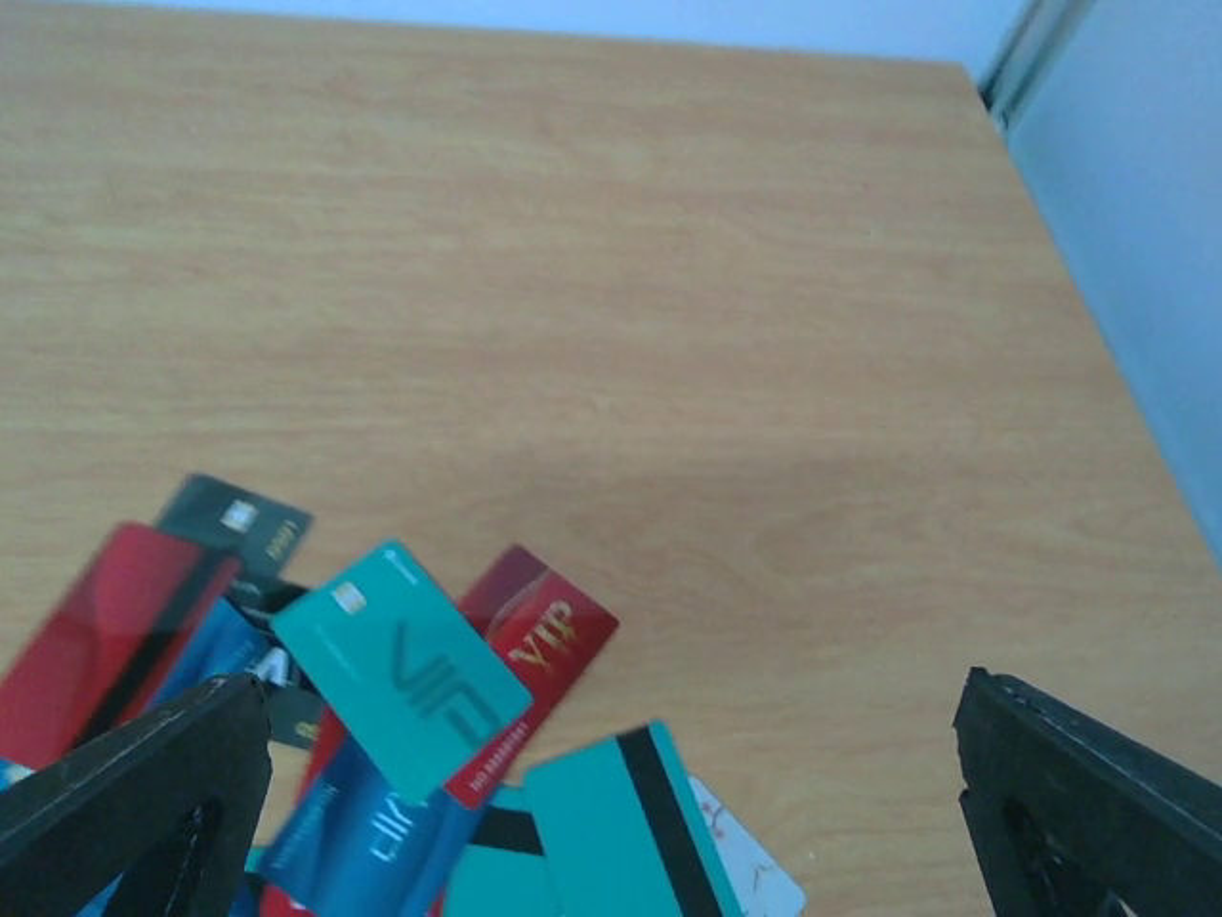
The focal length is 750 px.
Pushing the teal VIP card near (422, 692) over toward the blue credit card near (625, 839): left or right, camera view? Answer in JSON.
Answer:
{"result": "right"}
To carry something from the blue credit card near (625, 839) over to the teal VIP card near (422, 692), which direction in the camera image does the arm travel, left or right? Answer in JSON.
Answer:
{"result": "left"}
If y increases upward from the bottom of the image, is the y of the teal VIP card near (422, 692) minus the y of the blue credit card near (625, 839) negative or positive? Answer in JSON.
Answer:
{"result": "positive"}
